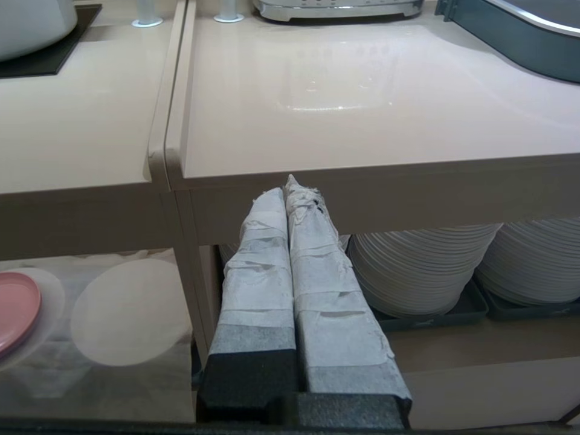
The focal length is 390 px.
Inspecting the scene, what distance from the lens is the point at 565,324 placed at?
81.7cm

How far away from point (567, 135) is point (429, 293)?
38.4 cm

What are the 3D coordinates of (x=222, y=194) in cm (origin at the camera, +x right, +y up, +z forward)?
(-6.6, 2.2, 37.1)

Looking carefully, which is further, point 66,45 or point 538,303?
point 538,303

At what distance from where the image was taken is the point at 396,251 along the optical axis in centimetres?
69.1

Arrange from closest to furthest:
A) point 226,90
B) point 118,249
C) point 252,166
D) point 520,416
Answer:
1. point 252,166
2. point 118,249
3. point 226,90
4. point 520,416

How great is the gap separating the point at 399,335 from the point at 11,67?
810 millimetres

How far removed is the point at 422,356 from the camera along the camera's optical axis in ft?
2.493

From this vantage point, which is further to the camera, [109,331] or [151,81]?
[109,331]

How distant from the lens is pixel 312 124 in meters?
0.429

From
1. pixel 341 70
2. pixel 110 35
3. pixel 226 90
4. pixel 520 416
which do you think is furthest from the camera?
pixel 520 416

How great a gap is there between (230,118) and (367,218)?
7.37 inches

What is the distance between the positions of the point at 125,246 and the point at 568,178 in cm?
47.2

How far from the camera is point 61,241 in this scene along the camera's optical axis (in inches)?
14.93

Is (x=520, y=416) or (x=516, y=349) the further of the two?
(x=520, y=416)

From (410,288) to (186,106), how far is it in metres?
0.521

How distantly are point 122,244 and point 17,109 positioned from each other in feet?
0.738

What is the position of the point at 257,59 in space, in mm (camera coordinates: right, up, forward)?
(-48, 228, 558)

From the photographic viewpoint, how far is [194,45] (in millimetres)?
585

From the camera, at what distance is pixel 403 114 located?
1.476ft

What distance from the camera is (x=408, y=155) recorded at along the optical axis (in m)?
0.391

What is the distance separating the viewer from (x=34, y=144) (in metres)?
0.388

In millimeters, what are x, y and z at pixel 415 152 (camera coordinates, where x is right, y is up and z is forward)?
(122, 64, 395)
